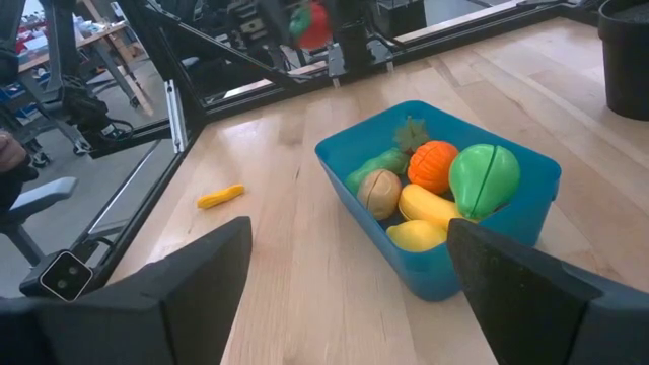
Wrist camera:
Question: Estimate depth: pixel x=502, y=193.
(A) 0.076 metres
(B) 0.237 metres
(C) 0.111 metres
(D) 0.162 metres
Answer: (B)

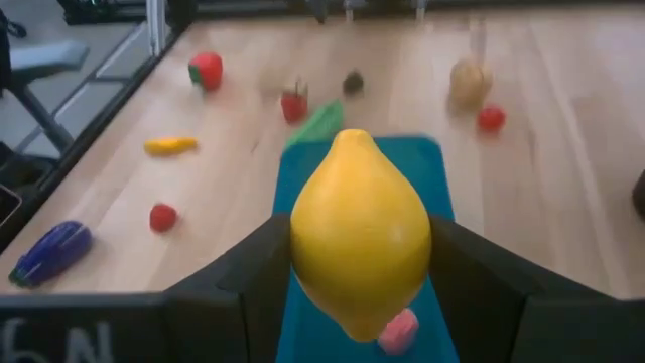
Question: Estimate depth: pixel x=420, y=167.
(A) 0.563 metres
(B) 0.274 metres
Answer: (B)

